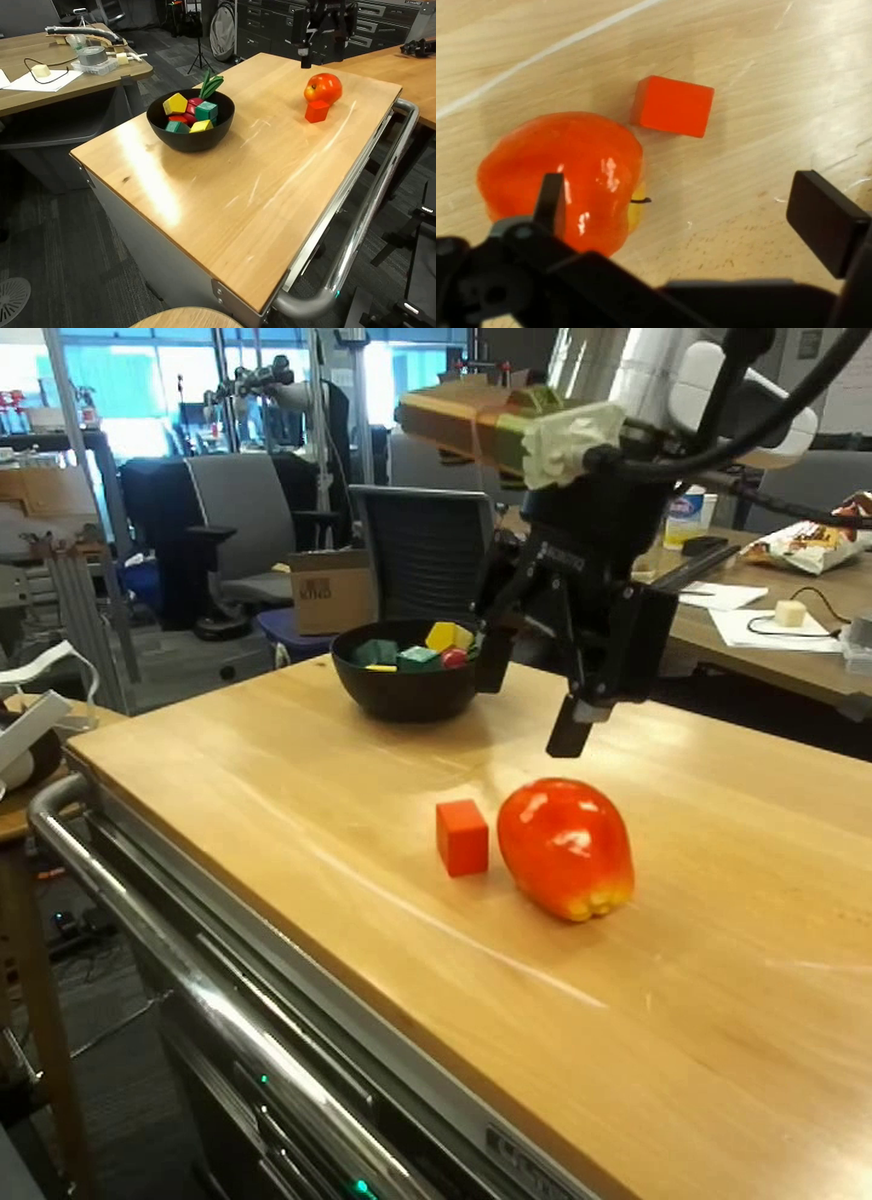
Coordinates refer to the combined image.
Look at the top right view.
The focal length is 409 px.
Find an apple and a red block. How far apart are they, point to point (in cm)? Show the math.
Apple: pixel (577, 162), depth ≈ 18.6 cm
Red block: pixel (677, 107), depth ≈ 21.7 cm
Gap across the image ≈ 5.9 cm
Depth gap = 21.7 - 18.6 = 3.1 cm
Total distance = √(gap across the image² + depth gap²) = √(5.9² + 3.1²) = 6.7 cm
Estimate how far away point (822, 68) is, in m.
0.26
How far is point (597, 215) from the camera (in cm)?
18.8
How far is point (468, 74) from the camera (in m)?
0.24
